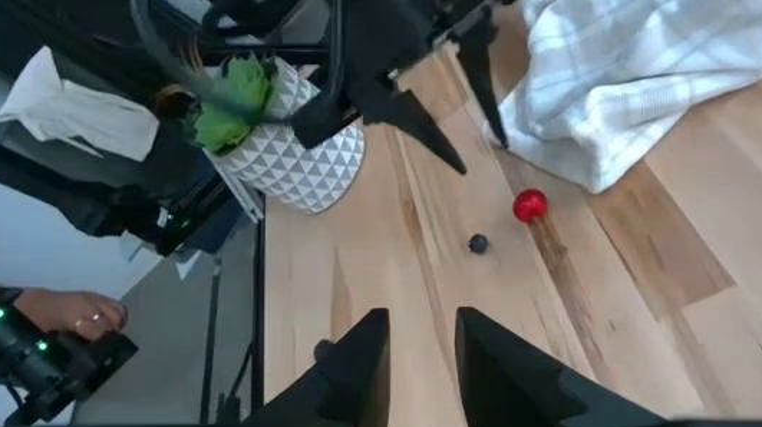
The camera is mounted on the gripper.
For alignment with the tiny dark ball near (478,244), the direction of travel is right.
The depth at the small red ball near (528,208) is 0.340m.
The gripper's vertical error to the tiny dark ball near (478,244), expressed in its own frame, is 0.072m down.
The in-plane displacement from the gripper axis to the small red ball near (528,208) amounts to 0.094m to the right and 0.038m down.
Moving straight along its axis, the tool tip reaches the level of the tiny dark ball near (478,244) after 0.251m.
